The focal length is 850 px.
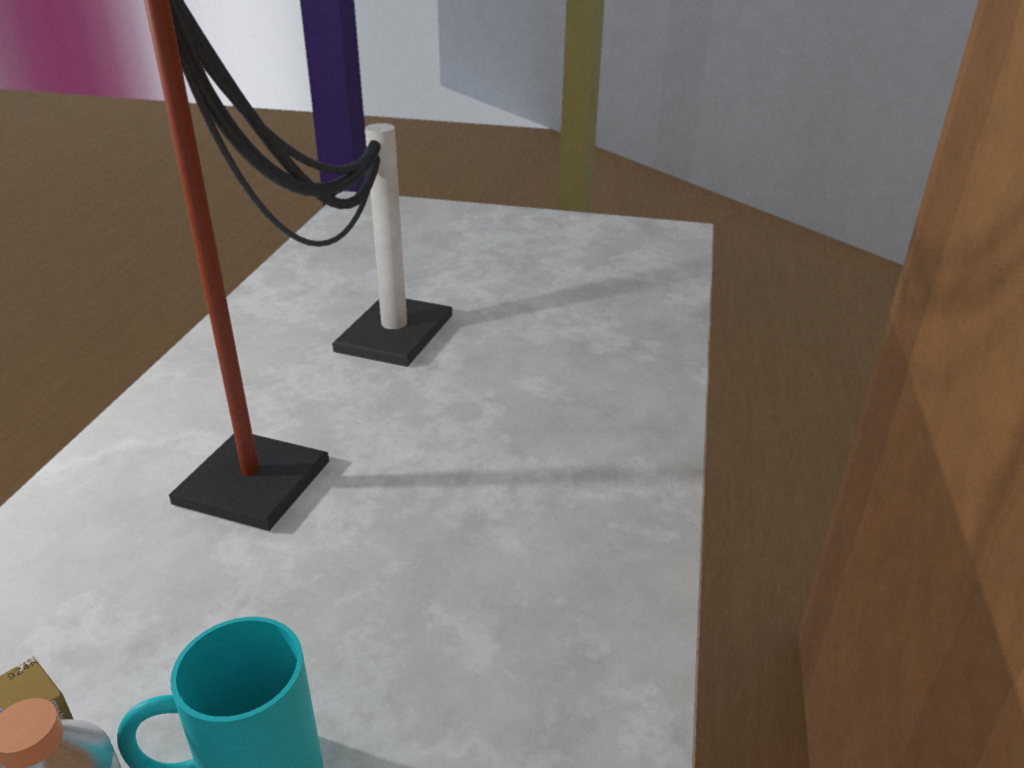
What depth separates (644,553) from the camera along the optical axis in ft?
2.294

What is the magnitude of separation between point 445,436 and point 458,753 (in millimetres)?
341

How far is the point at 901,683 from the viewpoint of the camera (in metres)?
1.044

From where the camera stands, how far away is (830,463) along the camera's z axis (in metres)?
2.179

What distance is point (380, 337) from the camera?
0.961m

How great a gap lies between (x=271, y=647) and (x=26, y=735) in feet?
0.454

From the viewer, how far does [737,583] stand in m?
1.828

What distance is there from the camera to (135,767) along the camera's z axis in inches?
19.24

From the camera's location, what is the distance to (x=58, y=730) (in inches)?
16.40

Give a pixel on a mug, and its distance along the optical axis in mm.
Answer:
(232, 686), 527 mm

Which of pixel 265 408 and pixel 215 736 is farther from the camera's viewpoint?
pixel 265 408

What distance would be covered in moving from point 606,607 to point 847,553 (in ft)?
2.916

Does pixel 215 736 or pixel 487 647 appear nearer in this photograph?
pixel 215 736

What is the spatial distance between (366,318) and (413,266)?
0.586 feet

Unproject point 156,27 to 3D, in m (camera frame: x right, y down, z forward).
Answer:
(-0.229, -0.230, 0.551)

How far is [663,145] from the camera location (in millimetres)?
3969

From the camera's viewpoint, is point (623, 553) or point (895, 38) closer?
point (623, 553)

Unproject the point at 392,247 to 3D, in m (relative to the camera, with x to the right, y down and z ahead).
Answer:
(-0.129, -0.148, 0.923)
